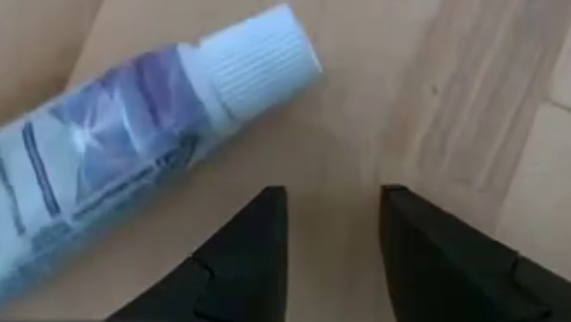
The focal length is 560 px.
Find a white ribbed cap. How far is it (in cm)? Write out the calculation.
Position in the image: (262, 63)
Endpoints: (213, 85), (306, 39)
Size in pixels = √((306 − 213)² + (85 − 39)²) = 104 px
Real size ≈ 1.9 cm
Depth = focal length × real size / size in pixels = 560 × 1.9 / 104 = 10.2 cm
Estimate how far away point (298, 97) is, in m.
0.116
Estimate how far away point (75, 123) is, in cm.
10.3
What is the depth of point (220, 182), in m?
0.117
